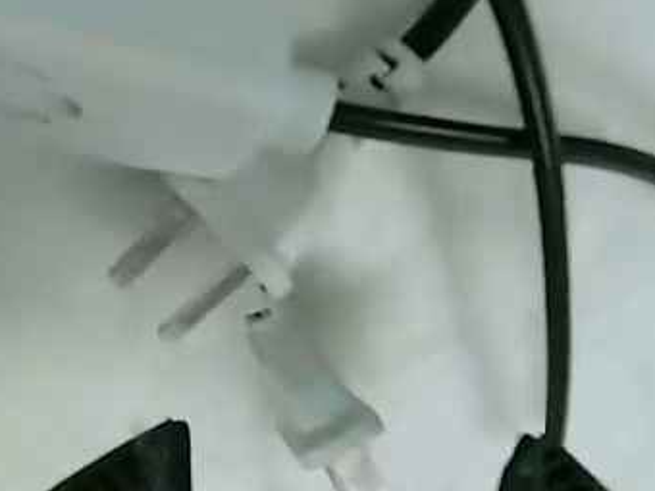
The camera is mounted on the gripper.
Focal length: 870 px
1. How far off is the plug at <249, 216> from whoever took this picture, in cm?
14.5
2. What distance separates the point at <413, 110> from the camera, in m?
0.146
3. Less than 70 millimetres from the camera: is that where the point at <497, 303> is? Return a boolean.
False
